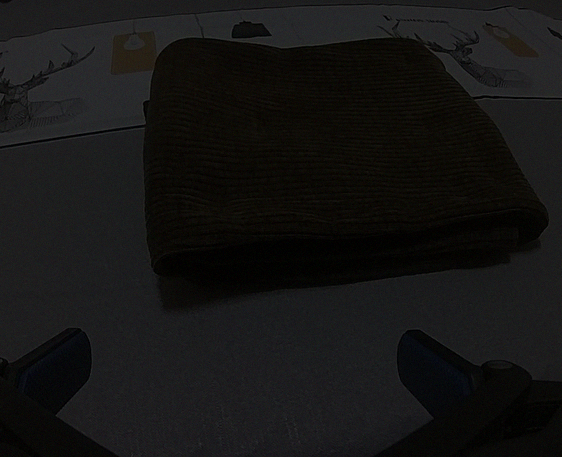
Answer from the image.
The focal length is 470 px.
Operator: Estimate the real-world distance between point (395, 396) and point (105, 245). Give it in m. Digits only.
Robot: 0.235
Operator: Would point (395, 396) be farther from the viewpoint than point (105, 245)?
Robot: Nope
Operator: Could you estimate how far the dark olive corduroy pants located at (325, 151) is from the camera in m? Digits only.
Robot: 0.370
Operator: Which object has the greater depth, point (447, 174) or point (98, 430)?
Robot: point (447, 174)
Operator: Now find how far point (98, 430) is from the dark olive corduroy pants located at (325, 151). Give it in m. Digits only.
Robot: 0.259
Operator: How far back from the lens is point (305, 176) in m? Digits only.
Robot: 0.350
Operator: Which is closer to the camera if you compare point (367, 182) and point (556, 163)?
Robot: point (367, 182)
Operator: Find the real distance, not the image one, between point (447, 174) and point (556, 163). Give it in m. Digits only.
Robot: 0.187
